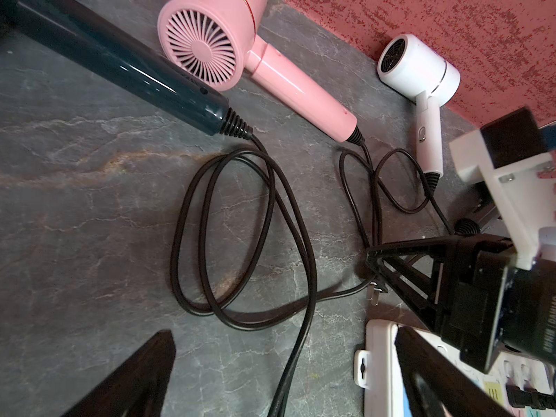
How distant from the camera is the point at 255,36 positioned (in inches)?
8.16

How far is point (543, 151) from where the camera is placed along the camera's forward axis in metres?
0.13

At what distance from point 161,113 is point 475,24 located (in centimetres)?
47.6

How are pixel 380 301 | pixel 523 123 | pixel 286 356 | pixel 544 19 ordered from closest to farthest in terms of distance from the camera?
1. pixel 523 123
2. pixel 286 356
3. pixel 380 301
4. pixel 544 19

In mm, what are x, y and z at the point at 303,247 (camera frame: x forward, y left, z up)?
(214, -24, -33)

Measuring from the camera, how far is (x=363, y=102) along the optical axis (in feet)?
1.10

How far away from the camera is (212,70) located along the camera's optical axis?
19.7 cm

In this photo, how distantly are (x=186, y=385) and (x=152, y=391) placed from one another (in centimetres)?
8.1

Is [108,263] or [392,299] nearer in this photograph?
[108,263]

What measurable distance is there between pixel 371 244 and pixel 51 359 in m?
0.27

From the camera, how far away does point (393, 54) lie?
348 millimetres

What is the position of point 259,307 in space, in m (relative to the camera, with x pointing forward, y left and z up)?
(0.185, 0.014, -0.072)

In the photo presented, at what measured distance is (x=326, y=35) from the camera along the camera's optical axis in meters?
0.34

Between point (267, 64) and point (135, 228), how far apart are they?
0.551ft

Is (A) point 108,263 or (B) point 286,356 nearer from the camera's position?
(A) point 108,263

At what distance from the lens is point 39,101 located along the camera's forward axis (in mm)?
158

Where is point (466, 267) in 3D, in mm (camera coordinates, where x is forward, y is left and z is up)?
(146, -121, -35)

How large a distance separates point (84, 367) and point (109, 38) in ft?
0.61

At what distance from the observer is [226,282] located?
0.587ft

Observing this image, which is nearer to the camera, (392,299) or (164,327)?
(164,327)

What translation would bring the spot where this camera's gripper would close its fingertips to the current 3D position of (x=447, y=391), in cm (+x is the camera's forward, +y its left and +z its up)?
(-3.0, -4.5, 0.1)

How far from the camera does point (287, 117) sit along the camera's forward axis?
0.844ft

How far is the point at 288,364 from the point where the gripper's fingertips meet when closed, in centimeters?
8.7

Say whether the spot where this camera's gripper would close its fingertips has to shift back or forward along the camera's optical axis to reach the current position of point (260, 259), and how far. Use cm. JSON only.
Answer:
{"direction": "forward", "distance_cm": 10.1}

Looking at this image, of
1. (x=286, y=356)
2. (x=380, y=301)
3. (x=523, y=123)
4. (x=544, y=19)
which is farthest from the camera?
(x=544, y=19)

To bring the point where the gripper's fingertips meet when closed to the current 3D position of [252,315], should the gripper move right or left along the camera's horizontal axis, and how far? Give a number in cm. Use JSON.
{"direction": "left", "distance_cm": 2.2}

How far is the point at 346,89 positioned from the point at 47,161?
0.32 metres
